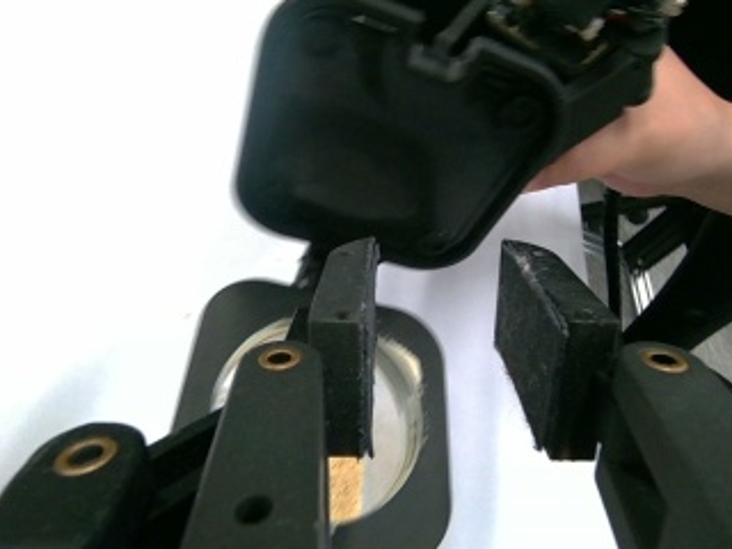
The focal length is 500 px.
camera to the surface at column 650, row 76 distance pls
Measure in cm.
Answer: 16.8
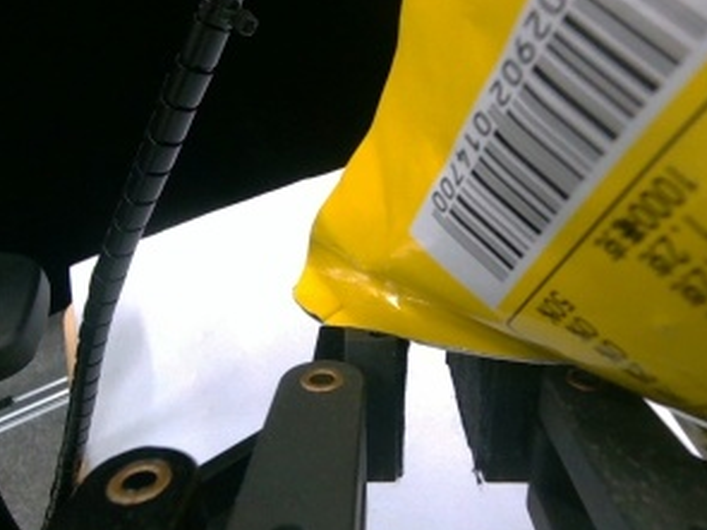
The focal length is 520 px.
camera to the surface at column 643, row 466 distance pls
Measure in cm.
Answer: 5.5
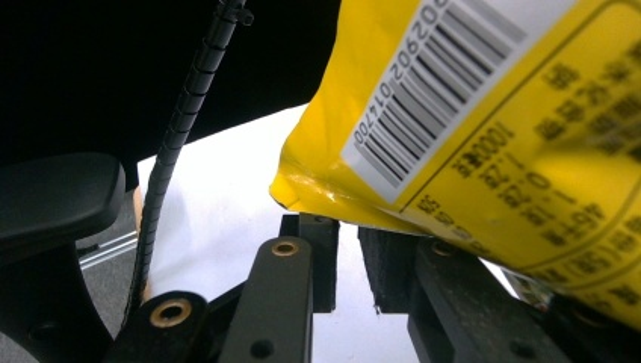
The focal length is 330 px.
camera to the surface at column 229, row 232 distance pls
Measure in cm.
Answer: 27.2
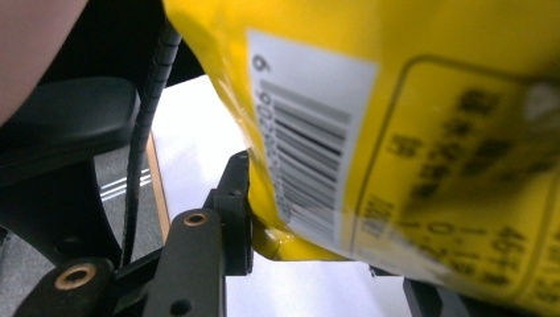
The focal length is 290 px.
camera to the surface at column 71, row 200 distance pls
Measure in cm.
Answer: 25.5
